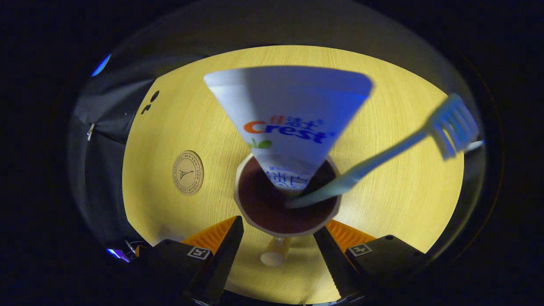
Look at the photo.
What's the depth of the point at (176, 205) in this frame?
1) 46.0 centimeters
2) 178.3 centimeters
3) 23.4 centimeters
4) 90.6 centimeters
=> 3) 23.4 centimeters
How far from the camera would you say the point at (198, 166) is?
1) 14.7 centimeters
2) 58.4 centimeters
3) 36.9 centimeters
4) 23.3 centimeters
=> 4) 23.3 centimeters
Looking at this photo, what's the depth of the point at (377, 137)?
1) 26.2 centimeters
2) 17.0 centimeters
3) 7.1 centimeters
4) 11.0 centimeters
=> 2) 17.0 centimeters
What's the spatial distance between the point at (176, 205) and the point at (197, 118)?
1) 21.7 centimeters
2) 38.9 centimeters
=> 1) 21.7 centimeters
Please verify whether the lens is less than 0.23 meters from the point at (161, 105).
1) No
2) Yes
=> 1) No
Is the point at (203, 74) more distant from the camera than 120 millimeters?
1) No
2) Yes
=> 2) Yes
